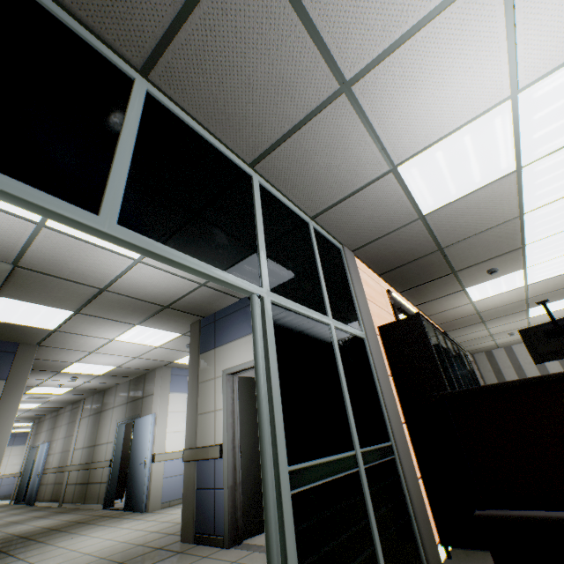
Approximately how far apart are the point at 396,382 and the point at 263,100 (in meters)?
3.13

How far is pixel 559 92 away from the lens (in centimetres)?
229

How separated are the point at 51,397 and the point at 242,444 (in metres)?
9.32

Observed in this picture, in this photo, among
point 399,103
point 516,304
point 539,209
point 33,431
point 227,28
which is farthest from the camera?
point 33,431

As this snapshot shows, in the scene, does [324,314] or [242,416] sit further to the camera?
[242,416]

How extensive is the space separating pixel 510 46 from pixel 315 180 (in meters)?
1.63

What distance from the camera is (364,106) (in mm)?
2205

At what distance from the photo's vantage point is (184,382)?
837cm

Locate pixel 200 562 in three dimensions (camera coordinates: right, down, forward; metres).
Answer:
(-0.92, 3.16, 3.18)

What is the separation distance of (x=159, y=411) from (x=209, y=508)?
4210 millimetres

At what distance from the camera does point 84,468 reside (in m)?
8.98

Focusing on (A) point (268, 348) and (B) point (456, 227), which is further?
(B) point (456, 227)

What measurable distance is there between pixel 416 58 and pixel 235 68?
4.10ft

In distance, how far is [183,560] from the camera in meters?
3.32

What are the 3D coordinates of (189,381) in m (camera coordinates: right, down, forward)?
(-1.66, 1.77, 5.04)

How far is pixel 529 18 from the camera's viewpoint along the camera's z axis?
183 centimetres

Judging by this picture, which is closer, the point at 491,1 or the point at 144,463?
the point at 491,1

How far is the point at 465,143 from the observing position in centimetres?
261

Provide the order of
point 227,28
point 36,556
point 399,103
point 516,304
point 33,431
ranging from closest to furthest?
point 227,28 → point 399,103 → point 36,556 → point 516,304 → point 33,431

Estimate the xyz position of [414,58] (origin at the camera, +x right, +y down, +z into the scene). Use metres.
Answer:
(0.92, -1.55, 1.96)

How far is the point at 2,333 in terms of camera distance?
5.01 metres

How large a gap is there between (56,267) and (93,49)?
280 centimetres

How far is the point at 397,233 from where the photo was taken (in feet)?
12.3
